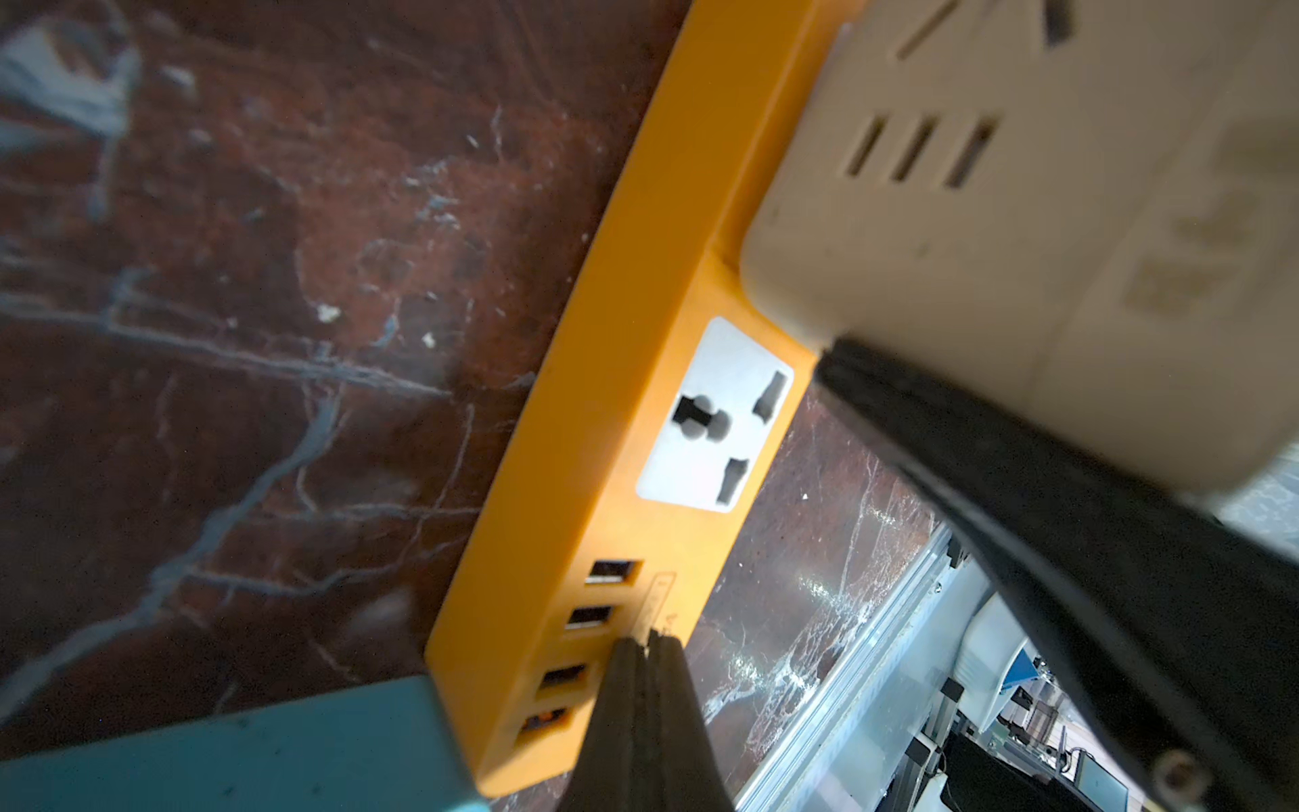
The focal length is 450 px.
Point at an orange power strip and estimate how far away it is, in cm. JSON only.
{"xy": [670, 387], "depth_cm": 7.7}
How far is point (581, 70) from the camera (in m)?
0.085
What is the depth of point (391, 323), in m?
0.078
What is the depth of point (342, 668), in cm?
9.1
